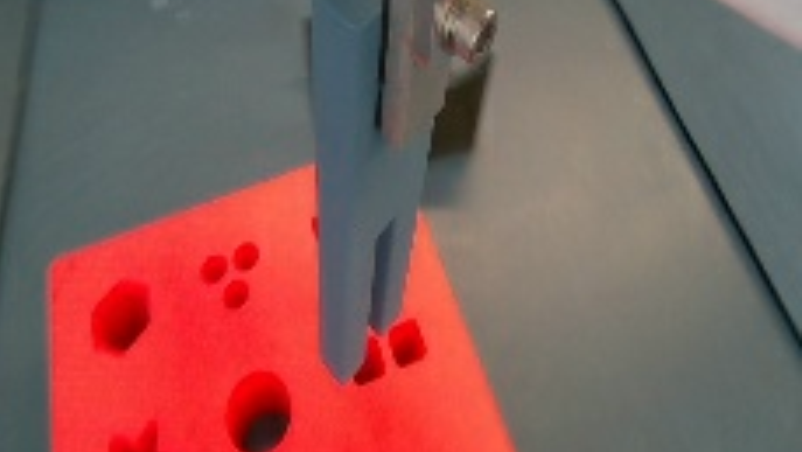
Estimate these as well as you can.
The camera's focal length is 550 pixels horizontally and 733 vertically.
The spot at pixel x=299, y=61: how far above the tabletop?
It's 0.0 inches up.
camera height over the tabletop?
It's 13.4 inches up.
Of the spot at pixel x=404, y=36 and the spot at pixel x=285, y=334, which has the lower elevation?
The spot at pixel x=285, y=334 is lower.
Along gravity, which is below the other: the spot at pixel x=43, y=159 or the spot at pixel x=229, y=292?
It's the spot at pixel x=43, y=159.
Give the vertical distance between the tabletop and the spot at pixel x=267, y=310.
It's 1.9 inches up.
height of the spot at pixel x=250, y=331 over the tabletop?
Its height is 1.9 inches.
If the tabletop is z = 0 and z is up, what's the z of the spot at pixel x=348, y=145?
Its height is 9.2 inches.
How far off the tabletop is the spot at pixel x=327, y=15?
Its height is 10.2 inches.
